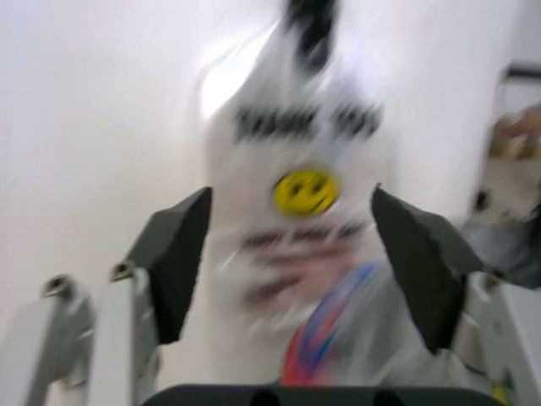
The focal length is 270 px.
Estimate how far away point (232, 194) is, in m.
0.41
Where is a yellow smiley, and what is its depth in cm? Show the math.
Position in the image: (307, 192)
Opposite edges: (274, 192), (339, 192)
Size in the image = 339 − 274 = 65 px
Physical size ≈ 11.2 cm
Depth = focal length × physical size ÷ size in the image = 270 × 11.2 ÷ 65 = 46.5 cm
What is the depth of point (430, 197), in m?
0.62
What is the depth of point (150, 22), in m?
0.34
